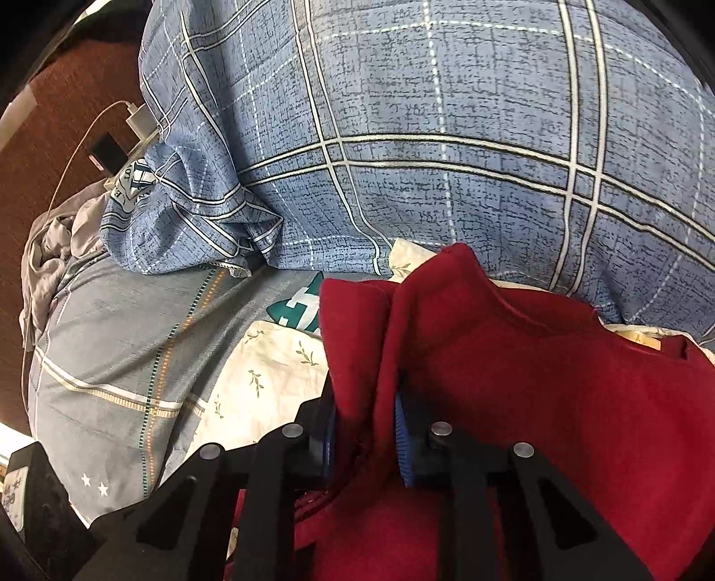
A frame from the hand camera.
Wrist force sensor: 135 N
**dist the blue plaid quilt at pixel (447, 156) to the surface at (461, 357)? Reply in plain English.**
Straight-line distance, the blue plaid quilt at pixel (447, 156) to the surface at (461, 357): 102 mm.

**At what distance from the camera does the blue plaid quilt at pixel (447, 156) appear? Answer in a sentence.**
The blue plaid quilt at pixel (447, 156) has a depth from the camera of 124 mm.

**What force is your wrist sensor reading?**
It reads 135 N.

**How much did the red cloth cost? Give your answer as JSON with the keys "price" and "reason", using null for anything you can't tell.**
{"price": null, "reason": "The photo doesn't show what the cloth cost."}

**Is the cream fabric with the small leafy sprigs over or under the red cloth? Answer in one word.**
Under

**Quick one: depth of the surface at (301, 95)? Answer in a sentence.**
Seen from the camera, the surface at (301, 95) lies at a depth of 138 mm.

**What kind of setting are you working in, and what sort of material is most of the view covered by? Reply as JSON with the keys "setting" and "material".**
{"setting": "bed or bedding area", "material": "fabric"}

